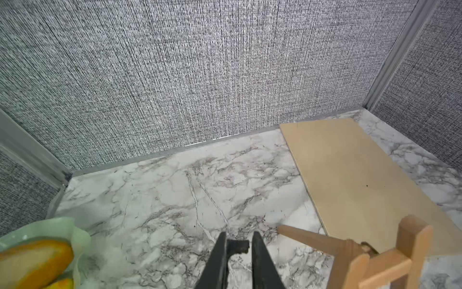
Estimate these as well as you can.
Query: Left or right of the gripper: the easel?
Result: right
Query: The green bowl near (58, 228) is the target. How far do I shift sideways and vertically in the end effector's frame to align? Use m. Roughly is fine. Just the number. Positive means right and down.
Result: -0.36, 0.20
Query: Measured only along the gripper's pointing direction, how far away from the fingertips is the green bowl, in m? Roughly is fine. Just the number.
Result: 0.16
